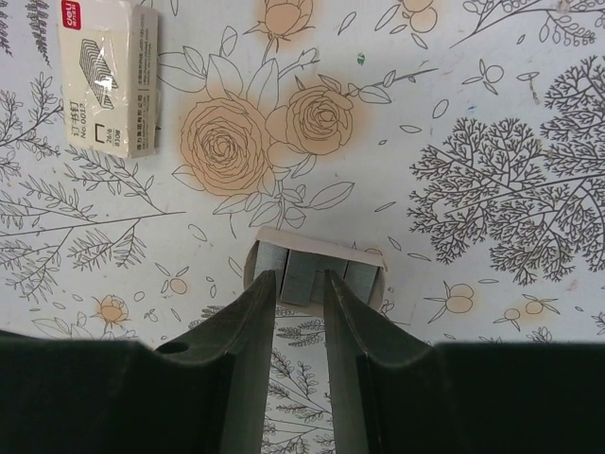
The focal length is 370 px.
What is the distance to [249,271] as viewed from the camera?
164 mm

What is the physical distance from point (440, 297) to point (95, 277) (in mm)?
174

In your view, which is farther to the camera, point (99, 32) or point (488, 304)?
point (488, 304)

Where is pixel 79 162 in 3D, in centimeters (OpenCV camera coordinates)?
(-10.3, -3.2, 17.0)

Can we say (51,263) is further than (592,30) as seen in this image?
Yes

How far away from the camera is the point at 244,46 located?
138 millimetres

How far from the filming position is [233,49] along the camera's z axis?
13.9cm

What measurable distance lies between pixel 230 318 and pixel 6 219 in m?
0.170

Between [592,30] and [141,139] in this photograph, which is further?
[141,139]

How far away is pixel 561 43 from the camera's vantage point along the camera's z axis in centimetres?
11.9

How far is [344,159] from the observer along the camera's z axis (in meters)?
0.147

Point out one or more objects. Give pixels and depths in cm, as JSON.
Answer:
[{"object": "small open cardboard tray", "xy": [317, 248], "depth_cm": 15.4}, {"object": "white staple box", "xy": [109, 80], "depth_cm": 13.3}]

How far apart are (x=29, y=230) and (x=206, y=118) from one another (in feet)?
0.393

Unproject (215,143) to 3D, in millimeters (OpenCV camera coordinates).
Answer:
(-36, -36, 154)

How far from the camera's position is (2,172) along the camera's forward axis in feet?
0.592

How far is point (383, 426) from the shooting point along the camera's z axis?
56mm

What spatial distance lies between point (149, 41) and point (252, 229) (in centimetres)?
8.3

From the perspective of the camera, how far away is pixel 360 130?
0.464 feet
